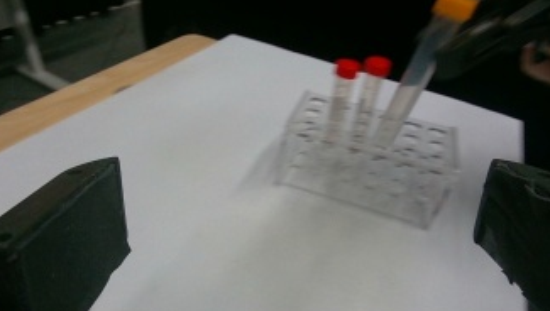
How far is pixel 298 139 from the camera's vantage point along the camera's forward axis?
33.8cm

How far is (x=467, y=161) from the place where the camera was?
1.458 ft

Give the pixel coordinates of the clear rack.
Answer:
(368,159)

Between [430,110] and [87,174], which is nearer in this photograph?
[87,174]

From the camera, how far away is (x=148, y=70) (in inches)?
23.21

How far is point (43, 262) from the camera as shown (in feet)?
0.20

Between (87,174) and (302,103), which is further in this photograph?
(302,103)

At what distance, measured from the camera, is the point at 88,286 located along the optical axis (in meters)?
0.07

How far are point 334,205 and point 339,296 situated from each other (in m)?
0.10

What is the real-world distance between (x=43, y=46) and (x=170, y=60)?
1786mm

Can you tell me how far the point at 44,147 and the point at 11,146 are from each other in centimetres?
6.0

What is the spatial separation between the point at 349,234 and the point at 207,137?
199 millimetres

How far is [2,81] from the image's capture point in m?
1.65

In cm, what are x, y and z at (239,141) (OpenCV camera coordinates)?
(-4.2, -1.7, 43.3)

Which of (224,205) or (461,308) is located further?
(224,205)

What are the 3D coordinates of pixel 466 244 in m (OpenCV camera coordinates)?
(0.176, 0.082, 0.341)

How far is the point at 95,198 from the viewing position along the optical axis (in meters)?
0.08

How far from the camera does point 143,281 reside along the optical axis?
27.8 cm
